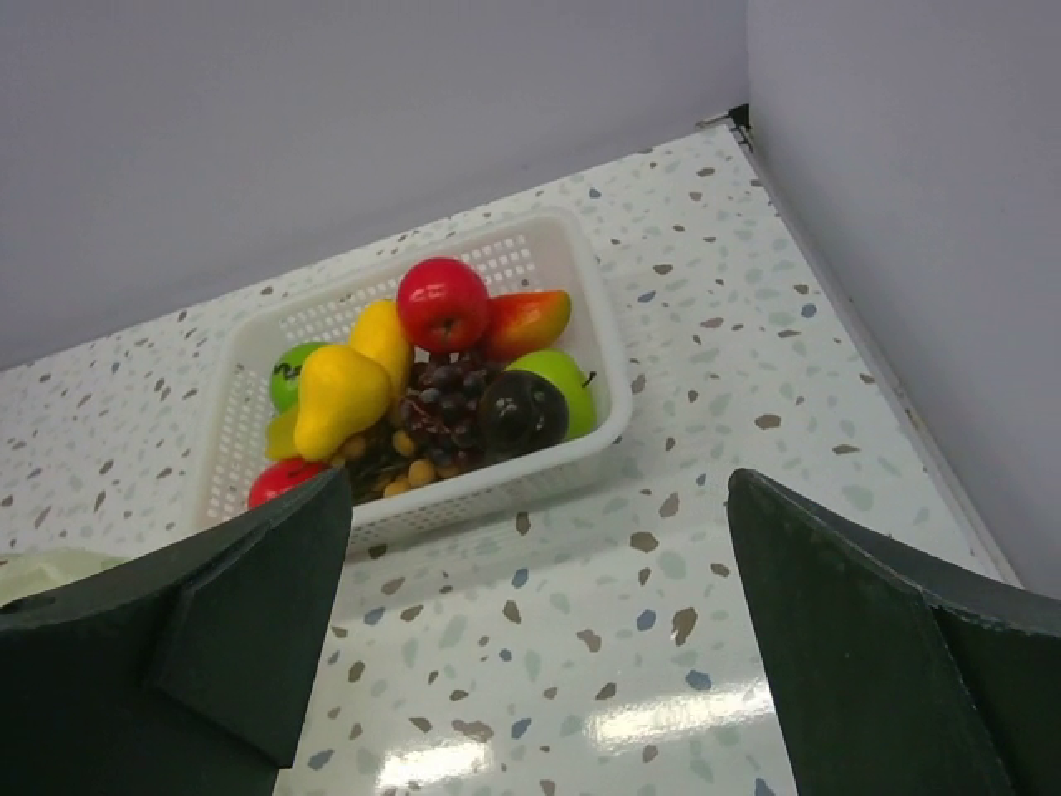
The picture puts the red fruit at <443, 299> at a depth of 52.5 cm.
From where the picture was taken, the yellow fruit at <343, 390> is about 47.0 cm away.
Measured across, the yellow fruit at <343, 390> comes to 6.4 cm.
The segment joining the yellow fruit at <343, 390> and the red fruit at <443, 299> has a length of 11.2 cm.
